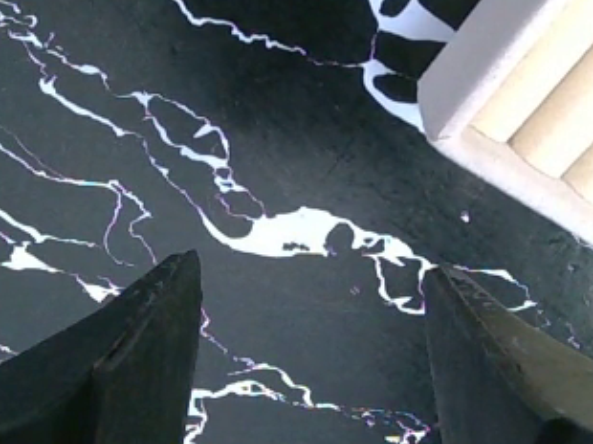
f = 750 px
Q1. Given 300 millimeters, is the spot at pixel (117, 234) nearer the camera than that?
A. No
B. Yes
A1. B

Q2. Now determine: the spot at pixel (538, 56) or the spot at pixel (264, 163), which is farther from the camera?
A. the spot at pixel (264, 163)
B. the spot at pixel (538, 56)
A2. A

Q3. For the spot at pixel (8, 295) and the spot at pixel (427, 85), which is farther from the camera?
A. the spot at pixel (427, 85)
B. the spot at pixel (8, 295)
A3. B

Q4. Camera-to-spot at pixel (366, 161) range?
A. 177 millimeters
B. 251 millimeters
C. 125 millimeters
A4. A

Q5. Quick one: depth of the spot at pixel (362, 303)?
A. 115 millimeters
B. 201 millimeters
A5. B

